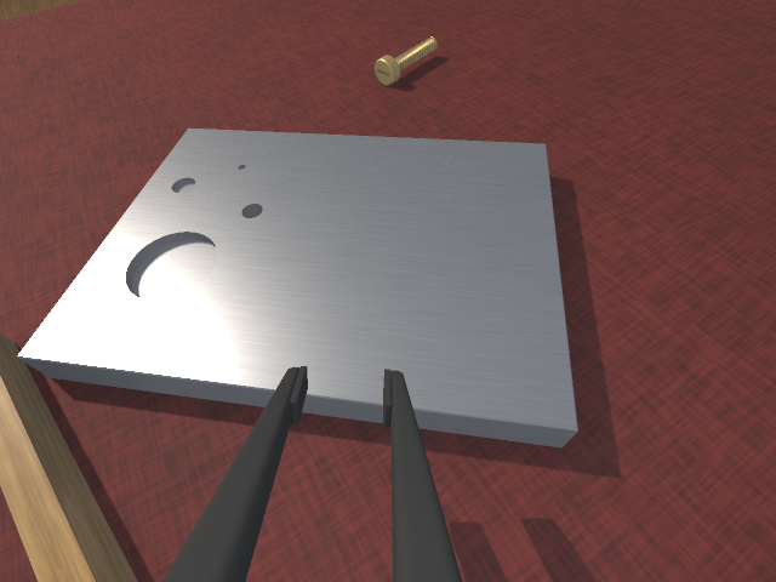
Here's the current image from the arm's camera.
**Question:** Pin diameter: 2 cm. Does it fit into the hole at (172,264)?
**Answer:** Yes

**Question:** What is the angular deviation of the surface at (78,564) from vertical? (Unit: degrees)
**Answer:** 89°

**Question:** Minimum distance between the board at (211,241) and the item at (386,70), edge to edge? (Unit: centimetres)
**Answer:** 9 cm

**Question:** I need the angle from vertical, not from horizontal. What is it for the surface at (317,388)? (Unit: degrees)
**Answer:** 89°

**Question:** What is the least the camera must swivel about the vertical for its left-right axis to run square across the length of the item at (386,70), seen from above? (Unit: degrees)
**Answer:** 46°

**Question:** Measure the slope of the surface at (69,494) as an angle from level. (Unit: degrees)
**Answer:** 90°

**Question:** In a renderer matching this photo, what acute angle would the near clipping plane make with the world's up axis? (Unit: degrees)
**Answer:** 54°

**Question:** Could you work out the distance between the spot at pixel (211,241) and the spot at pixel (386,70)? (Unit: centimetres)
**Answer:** 19 cm

